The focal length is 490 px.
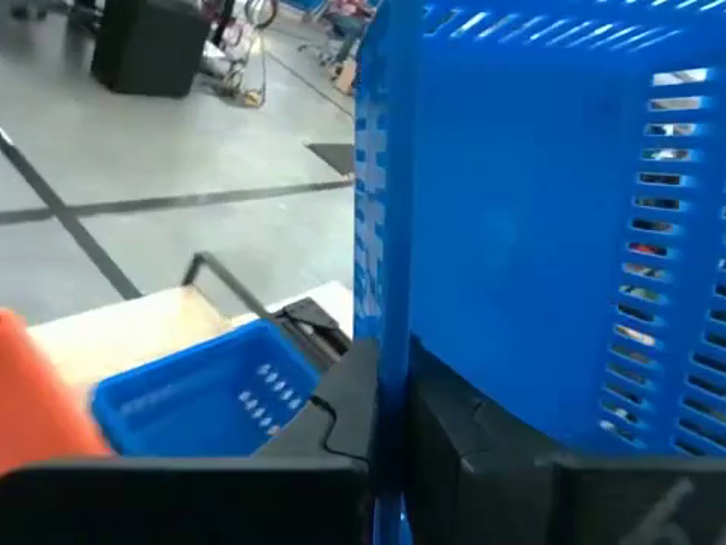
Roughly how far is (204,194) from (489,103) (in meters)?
2.33

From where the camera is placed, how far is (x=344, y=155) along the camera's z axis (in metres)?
3.78

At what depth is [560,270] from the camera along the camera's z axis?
20.8 cm

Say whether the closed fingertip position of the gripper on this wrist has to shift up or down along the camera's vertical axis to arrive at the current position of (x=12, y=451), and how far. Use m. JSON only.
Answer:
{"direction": "down", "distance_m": 0.058}

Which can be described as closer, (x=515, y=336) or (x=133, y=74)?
(x=515, y=336)

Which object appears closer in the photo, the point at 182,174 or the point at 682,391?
the point at 682,391

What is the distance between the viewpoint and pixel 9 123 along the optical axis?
2019 millimetres

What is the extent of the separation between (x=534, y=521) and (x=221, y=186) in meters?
2.58

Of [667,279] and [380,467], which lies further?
[667,279]

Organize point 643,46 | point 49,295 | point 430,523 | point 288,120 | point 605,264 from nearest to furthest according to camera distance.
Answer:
point 430,523
point 643,46
point 605,264
point 49,295
point 288,120

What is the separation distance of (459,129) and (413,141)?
4.53 inches

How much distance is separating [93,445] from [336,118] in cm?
449.9

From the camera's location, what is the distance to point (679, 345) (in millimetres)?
195

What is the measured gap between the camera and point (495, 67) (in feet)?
0.60

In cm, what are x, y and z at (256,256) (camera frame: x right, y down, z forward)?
(-47.4, -7.0, 215.8)

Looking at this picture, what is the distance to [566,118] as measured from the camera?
19.4cm

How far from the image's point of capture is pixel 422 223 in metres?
0.19

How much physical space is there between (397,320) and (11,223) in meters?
1.94

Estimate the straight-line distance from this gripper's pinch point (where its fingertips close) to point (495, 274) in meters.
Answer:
0.10

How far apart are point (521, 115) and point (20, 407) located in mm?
236

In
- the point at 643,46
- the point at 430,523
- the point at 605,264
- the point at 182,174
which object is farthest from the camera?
the point at 182,174

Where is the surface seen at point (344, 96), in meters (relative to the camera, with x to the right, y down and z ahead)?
(-0.200, -1.836, 5.109)

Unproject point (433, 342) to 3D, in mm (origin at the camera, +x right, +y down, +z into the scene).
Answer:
(28, 28, 197)

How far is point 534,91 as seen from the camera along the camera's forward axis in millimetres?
189

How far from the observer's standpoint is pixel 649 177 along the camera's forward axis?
8.18 inches

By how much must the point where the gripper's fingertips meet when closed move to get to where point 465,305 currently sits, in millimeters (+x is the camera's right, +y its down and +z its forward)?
(35, -7, 89)

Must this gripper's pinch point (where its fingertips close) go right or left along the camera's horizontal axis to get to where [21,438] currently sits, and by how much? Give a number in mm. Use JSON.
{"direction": "left", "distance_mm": 151}
